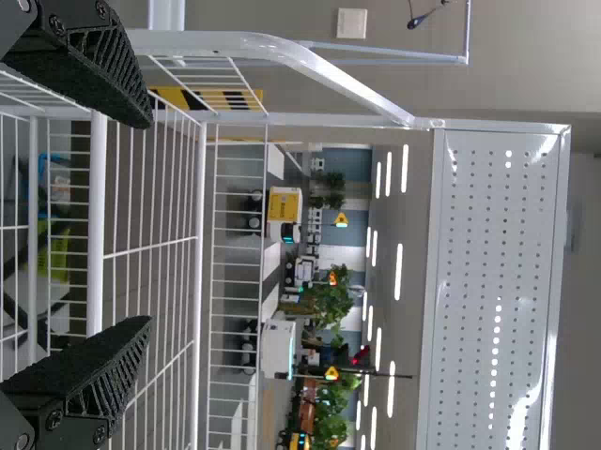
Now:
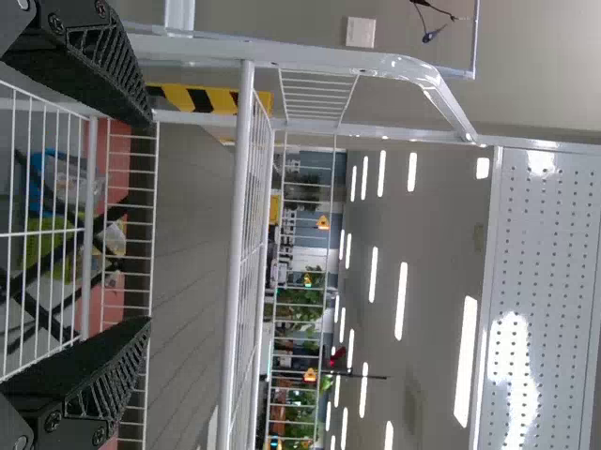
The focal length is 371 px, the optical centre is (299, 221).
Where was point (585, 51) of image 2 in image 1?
out of view
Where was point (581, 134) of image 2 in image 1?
out of view
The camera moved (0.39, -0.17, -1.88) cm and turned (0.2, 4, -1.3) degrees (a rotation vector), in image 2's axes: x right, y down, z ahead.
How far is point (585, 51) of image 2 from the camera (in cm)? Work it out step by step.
In image 1: out of view, so can't triangulate
Depth by eye ≈ 151.1 cm
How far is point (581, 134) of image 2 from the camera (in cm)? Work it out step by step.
In image 1: out of view, so can't triangulate
Depth by eye ≈ 155.0 cm
